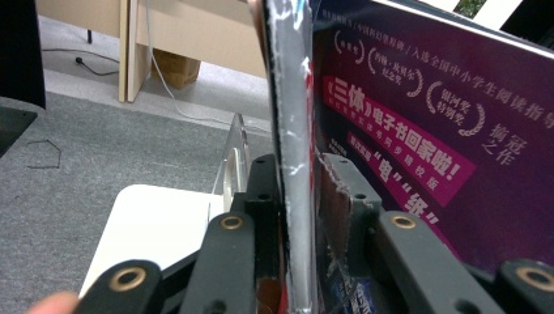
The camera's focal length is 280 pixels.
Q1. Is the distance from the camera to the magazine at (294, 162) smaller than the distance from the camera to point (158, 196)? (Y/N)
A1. Y

